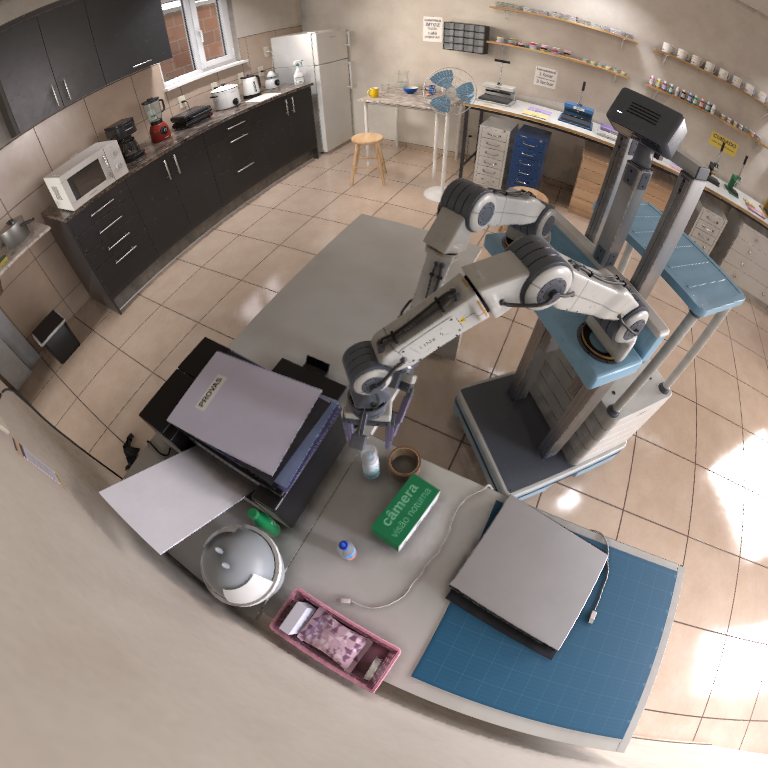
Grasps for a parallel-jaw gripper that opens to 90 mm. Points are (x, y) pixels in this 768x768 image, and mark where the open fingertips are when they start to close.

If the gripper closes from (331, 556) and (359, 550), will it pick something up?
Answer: No

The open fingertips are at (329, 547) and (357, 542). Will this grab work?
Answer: Yes

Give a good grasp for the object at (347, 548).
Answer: [[335, 557], [353, 536]]

